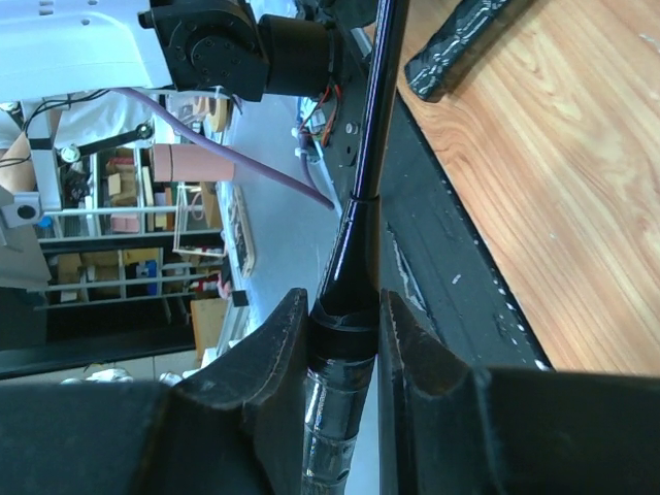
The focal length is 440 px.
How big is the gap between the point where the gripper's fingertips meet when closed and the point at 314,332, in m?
0.02

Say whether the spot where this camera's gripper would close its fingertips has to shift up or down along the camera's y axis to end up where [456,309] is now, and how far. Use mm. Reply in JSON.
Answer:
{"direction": "down", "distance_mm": 21}

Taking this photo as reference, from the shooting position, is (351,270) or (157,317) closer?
(351,270)

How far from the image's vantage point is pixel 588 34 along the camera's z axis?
180 mm

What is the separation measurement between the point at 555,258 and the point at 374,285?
118mm

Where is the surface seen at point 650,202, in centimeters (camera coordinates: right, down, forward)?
(12.2, -1.7, 16.3)

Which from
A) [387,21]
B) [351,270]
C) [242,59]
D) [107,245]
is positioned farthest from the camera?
[107,245]

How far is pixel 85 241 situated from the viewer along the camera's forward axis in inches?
161.81

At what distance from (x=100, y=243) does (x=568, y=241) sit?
454.4 cm

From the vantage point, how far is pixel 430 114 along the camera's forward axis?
28.1cm

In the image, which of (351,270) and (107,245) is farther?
(107,245)

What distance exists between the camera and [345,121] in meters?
0.37

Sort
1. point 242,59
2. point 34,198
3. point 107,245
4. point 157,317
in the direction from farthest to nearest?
point 157,317, point 107,245, point 34,198, point 242,59

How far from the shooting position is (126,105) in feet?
4.42

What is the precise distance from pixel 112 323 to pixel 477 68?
4.69 meters

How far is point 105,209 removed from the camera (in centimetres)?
402.7

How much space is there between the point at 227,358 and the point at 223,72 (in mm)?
291

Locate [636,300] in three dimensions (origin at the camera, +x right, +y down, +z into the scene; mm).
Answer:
(121, 21, 169)

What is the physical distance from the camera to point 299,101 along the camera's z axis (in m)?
0.48

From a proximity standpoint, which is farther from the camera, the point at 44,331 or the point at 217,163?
the point at 44,331

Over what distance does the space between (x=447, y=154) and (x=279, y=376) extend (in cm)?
21.9

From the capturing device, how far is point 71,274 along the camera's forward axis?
14.033 ft

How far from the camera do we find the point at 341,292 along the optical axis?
12.7cm

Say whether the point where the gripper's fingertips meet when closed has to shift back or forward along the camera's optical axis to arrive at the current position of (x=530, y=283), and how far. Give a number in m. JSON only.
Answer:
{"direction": "forward", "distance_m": 0.067}

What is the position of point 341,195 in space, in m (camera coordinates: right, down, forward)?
(0.011, -0.046, 0.393)

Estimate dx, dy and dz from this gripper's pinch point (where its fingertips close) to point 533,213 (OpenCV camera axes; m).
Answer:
(0.101, -0.033, 0.063)

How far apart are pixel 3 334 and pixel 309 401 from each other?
16.235 ft
